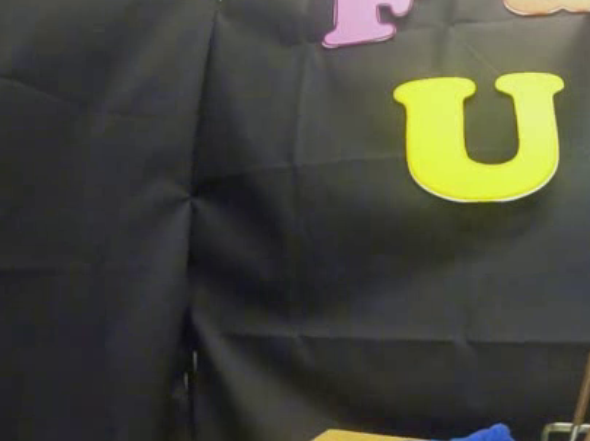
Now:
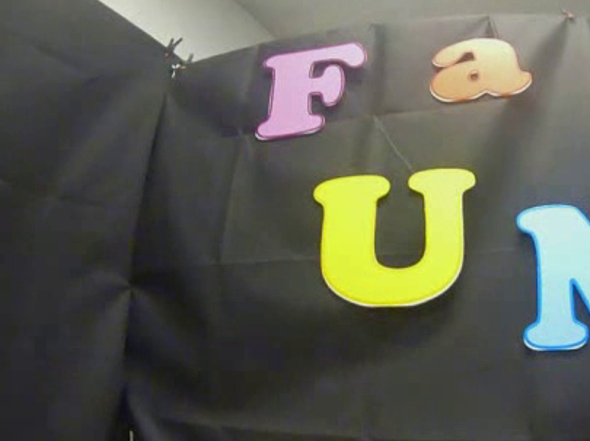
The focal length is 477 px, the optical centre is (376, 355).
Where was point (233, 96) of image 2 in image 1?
[293, 11]
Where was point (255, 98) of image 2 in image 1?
[317, 11]
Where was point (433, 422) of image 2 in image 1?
[534, 323]
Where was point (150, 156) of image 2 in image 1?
[205, 70]
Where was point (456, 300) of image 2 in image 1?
[551, 199]
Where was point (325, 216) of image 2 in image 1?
[408, 115]
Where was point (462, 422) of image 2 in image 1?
[565, 323]
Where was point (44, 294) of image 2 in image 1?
[99, 207]
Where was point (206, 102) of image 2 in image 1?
[262, 17]
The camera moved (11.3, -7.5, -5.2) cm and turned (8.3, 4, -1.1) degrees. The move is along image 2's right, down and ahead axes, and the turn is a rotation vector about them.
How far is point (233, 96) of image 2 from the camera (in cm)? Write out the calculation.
Match in image 1: (293, 11)
Lens distortion: too large to triangulate
Depth ≈ 98.1 cm
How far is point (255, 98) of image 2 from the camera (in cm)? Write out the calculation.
Match in image 1: (317, 11)
Lens distortion: too large to triangulate
Depth ≈ 96.9 cm
